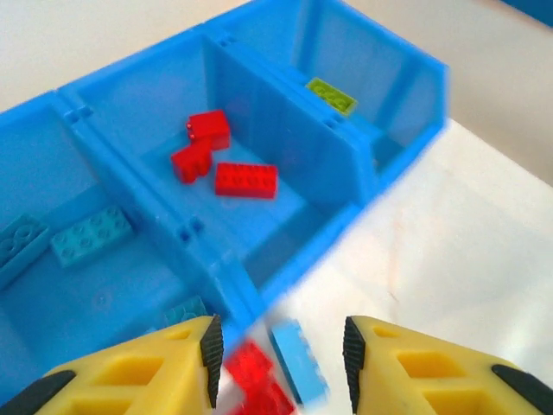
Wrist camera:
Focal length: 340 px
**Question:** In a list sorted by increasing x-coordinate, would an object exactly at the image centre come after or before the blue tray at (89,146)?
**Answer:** after

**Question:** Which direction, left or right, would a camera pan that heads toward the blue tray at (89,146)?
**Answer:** left

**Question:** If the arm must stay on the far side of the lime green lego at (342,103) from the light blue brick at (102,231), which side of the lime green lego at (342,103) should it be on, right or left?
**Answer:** right

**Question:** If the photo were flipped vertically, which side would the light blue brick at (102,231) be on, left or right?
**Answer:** left

